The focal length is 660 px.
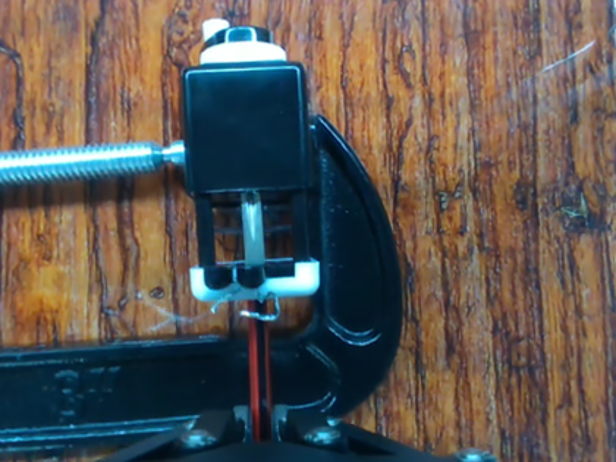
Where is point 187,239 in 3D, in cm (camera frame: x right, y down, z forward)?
(-5.6, 0.4, 30.3)

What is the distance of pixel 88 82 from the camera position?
0.302 meters

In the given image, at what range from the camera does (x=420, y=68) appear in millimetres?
313

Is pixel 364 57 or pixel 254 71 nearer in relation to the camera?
pixel 254 71

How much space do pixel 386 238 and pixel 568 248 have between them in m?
0.089

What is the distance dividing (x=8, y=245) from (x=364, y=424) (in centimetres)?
18.3

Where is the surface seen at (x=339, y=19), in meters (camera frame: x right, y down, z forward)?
(0.015, -0.098, 0.311)

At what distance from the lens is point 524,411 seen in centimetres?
31.3

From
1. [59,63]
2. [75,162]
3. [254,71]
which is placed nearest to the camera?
[254,71]

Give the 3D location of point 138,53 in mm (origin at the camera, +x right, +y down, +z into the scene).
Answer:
(-78, -82, 304)

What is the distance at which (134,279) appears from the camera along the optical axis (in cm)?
30.1

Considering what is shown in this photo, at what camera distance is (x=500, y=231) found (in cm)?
31.4

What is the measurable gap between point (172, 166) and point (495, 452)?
19.9 cm

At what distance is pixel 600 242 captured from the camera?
31.7cm

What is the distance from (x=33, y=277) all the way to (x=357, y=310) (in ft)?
0.486

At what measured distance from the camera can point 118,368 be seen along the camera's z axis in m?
0.289

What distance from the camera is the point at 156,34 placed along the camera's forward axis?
0.999 ft

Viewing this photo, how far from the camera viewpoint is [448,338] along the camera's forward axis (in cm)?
31.1

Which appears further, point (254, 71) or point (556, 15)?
point (556, 15)

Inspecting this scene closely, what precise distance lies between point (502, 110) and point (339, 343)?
132mm

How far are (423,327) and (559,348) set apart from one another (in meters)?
0.064

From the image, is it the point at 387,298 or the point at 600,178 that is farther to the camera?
the point at 600,178

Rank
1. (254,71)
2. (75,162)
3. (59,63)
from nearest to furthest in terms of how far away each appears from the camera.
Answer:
(254,71), (75,162), (59,63)
